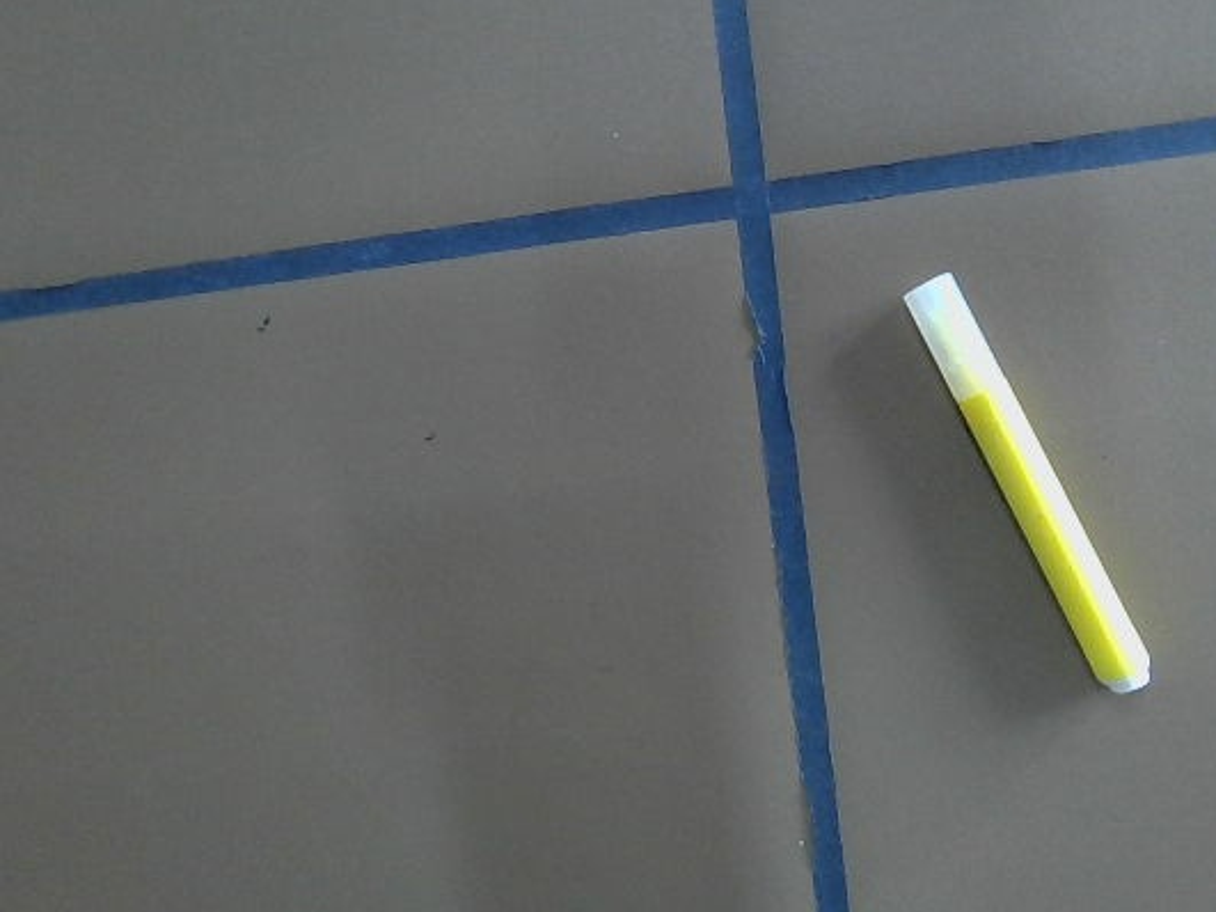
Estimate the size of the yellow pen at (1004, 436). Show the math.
Actual size: about 13.2 cm
Opposite edges: (926, 282), (1134, 690)
Size in the image = sqrt((1134 - 926)^2 + (690 - 282)^2) = 458 px
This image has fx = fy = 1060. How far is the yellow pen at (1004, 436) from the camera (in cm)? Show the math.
Distance from the camera = focal length * actual size / size in the image = 1060 * 13.2 / 458 = 30.6 cm
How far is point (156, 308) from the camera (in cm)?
34.0
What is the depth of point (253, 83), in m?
0.334
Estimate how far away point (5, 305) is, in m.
0.345
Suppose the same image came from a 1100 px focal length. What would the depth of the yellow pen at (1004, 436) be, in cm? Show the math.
Distance from the camera = focal length * actual size / size in the image = 1100 * 13.2 / 458 = 31.7 cm
